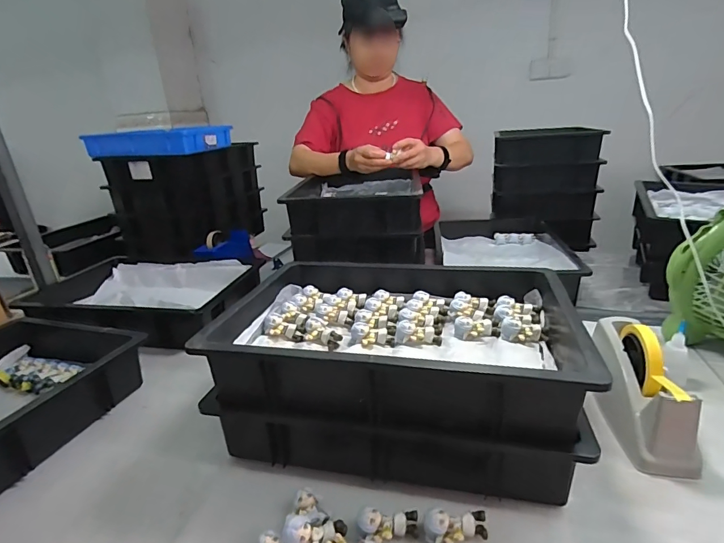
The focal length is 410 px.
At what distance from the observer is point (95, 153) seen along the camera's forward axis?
45.82 inches

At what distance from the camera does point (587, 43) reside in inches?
79.12

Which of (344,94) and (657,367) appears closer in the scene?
(657,367)

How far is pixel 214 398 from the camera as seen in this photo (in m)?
0.52

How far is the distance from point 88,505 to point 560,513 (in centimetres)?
54.0

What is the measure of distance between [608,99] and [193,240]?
2071 millimetres

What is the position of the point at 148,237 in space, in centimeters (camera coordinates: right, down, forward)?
(-64.3, -10.3, 124.1)

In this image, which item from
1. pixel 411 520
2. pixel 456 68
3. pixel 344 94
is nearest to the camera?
pixel 411 520

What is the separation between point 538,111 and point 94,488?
94.60 inches

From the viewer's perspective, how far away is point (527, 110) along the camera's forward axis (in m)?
2.22

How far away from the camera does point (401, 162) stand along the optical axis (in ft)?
3.48

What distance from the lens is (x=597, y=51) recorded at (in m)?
2.00

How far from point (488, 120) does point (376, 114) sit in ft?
4.14

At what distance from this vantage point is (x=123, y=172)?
117.5cm

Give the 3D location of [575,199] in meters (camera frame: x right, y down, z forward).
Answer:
(0.635, -0.214, 1.232)

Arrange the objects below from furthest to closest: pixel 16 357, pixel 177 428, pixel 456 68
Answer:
pixel 456 68
pixel 16 357
pixel 177 428

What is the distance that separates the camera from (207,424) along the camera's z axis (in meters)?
0.60

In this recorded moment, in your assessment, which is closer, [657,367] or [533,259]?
[657,367]

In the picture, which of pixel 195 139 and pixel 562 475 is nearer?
pixel 562 475

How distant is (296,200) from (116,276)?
0.57m

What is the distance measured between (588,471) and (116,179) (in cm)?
130.8

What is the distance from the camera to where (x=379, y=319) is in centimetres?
61.6

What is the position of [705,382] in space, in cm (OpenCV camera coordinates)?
(52.5, 17.0, 63.3)
